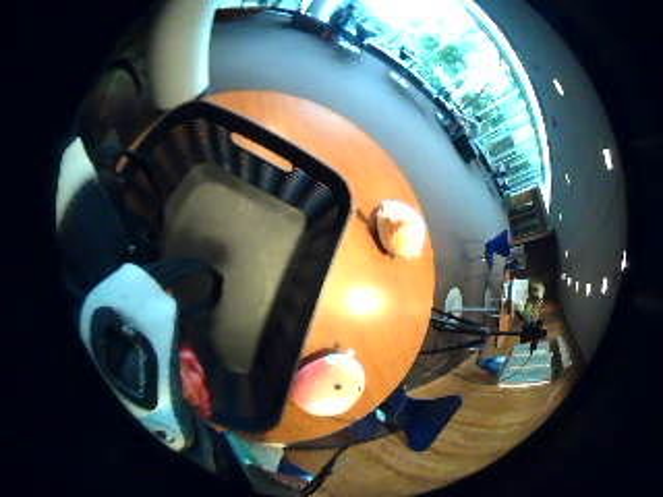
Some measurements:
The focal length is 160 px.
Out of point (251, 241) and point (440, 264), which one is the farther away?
point (440, 264)
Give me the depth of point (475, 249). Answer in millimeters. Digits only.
2264
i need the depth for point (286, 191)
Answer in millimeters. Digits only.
241
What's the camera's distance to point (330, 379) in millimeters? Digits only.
200
